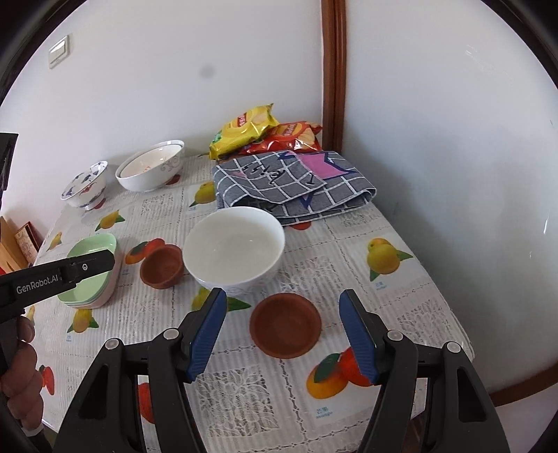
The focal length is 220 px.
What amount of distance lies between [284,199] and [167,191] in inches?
10.90

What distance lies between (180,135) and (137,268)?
42.6 centimetres

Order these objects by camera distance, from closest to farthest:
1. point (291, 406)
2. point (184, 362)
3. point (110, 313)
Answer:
point (184, 362), point (291, 406), point (110, 313)

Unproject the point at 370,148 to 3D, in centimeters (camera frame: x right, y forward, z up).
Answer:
(23.3, 50.8, 23.9)

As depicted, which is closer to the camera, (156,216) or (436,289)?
(436,289)

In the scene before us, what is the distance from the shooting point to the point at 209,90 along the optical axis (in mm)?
464

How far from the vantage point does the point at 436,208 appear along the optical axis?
0.350 metres

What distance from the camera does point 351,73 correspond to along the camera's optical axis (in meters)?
0.447

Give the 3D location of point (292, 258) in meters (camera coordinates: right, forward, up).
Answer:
(0.012, 0.296, -0.029)

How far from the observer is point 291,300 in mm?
221

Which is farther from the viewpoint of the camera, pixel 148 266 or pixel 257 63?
pixel 257 63

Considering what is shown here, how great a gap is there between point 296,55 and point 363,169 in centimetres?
39.7

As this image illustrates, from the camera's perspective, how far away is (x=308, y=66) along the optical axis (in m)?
0.483

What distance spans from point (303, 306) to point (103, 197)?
62.0 centimetres

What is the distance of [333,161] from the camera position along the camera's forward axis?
0.399 metres

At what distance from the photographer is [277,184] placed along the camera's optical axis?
0.373 metres

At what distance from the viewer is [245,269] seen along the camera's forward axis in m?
0.280

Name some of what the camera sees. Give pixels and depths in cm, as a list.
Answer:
- white bowl (234, 249): 28.8 cm
- brown saucer (162, 267): 27.1 cm
